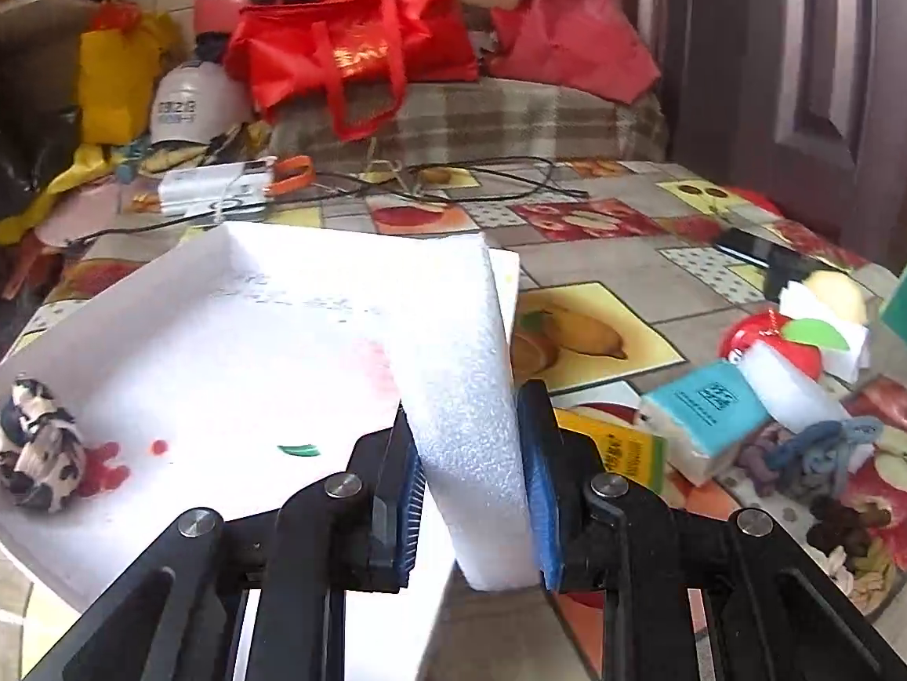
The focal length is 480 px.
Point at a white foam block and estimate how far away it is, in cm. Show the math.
Pixel: (444, 314)
Opposite edges: (409, 423), (513, 408)
Size in the image = sqrt((513 - 409)**2 + (423 - 408)**2) = 105 px
Actual size ~ 2.1 cm
Depth = focal length * actual size / size in the image = 480 * 2.1 / 105 = 9.6 cm
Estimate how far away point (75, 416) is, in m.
0.194
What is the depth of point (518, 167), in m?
0.721
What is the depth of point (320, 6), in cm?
66.9
